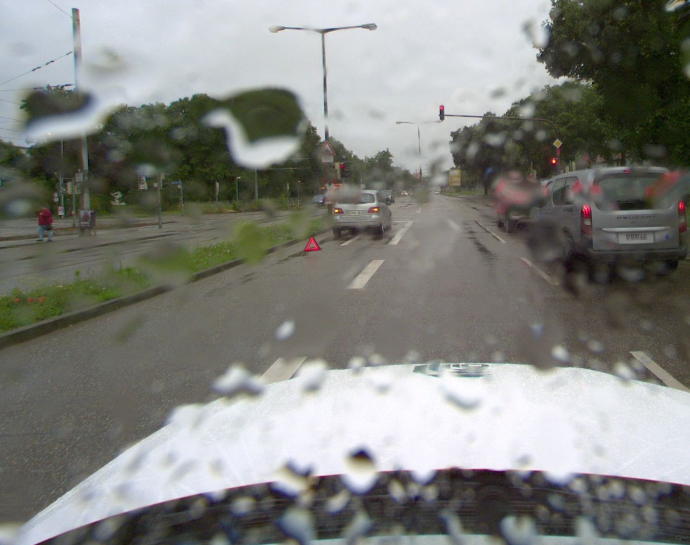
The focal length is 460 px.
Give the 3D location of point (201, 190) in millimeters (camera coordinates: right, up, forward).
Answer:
(-20064, 12134, 72114)

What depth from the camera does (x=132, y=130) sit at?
8550 centimetres

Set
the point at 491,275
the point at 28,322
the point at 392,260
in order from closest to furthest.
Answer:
the point at 28,322 → the point at 491,275 → the point at 392,260

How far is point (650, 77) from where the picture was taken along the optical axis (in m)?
13.9

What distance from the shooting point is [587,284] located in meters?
6.69

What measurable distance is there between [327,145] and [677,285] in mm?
20027

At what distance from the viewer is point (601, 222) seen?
6.51 metres

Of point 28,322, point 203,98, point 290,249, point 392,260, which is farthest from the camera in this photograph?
point 203,98

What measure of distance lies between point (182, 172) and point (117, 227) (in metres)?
35.7

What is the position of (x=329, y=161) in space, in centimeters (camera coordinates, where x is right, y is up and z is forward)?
(-73, 574, 2433)

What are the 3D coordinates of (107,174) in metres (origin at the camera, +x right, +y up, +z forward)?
(-27.42, 12.06, 61.40)

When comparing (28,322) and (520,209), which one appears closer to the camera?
(28,322)

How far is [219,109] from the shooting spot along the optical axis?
72.8m

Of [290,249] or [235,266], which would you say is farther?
[290,249]

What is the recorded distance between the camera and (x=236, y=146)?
7226cm

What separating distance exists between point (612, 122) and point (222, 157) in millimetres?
63184

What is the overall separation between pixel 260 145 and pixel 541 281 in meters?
78.2

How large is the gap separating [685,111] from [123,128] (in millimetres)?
88576

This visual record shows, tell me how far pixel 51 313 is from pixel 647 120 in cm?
1735

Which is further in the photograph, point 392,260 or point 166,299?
point 392,260

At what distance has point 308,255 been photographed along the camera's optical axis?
11.8 m

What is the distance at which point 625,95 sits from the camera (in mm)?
15311

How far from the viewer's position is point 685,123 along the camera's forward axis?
13.2 metres
